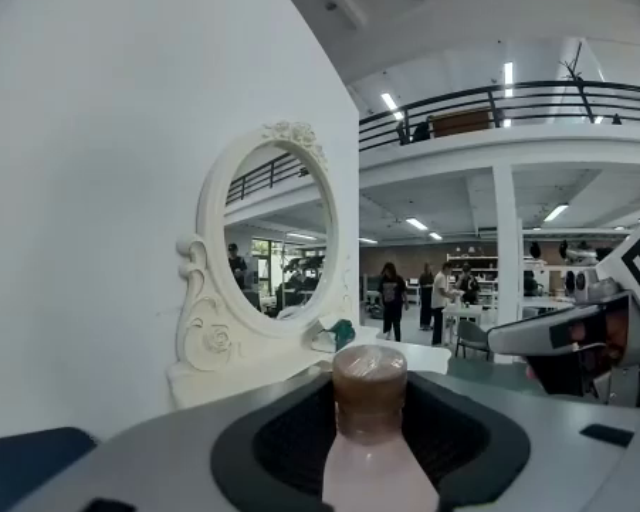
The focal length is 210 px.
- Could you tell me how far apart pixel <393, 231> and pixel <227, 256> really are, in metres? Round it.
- approximately 4.7 metres
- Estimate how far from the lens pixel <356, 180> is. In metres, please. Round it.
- approximately 1.0 metres
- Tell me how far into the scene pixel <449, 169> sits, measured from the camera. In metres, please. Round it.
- approximately 2.2 metres
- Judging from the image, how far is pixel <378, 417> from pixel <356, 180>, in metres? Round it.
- approximately 1.1 metres
